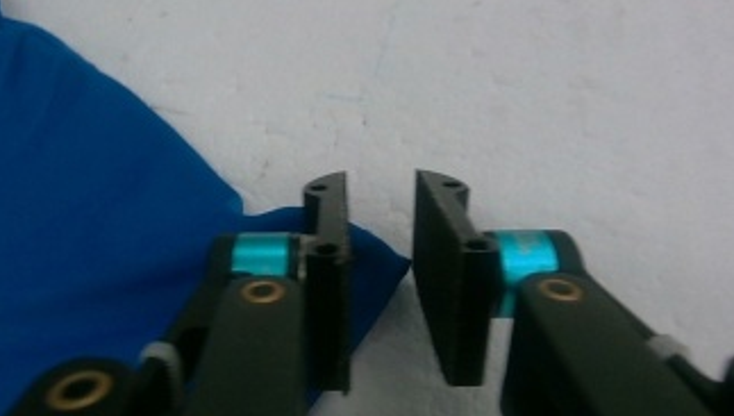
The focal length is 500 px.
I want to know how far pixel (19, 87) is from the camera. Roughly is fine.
6 inches
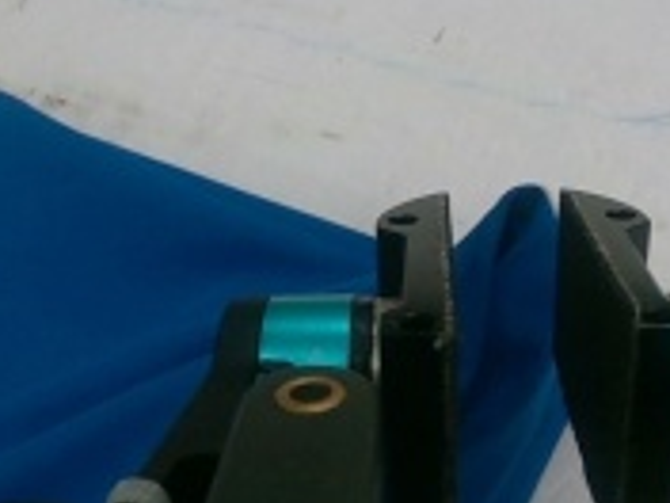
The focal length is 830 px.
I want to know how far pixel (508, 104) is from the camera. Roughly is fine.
8 inches
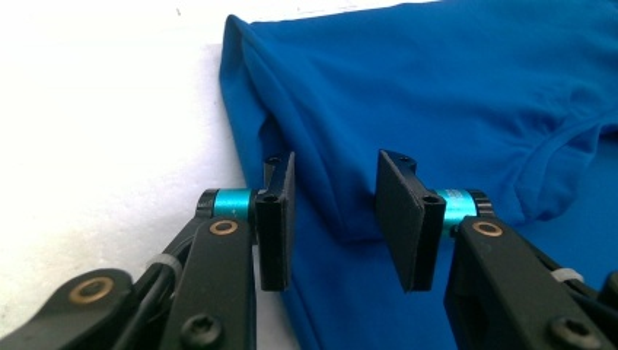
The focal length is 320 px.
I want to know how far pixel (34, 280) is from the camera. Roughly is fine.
4 inches
